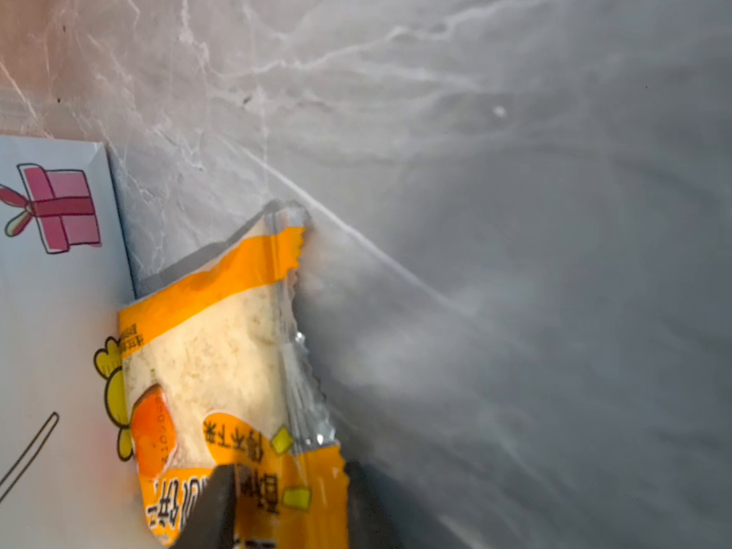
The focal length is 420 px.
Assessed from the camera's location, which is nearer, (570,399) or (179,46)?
(570,399)

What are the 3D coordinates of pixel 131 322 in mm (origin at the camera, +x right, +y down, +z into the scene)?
(-81, 16, 133)

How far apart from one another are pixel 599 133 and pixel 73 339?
5.65 inches

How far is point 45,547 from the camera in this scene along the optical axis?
10.3 centimetres

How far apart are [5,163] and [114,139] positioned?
0.043 meters

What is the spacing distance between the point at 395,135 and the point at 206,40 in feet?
0.224

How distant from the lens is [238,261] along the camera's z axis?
0.326ft

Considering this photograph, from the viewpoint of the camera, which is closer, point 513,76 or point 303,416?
point 513,76

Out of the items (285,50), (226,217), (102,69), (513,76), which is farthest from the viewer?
(102,69)

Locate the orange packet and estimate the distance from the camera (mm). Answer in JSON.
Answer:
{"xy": [220, 350], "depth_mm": 104}

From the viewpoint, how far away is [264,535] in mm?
94

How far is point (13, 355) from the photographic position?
0.341ft

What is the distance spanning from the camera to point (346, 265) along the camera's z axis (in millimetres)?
92

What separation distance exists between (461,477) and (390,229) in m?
0.045

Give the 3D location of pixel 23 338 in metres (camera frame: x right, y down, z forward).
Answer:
(-0.100, 0.018, 0.107)

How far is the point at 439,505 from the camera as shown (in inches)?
3.47

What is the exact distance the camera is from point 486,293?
76 mm

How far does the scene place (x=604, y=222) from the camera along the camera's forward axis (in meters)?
0.065
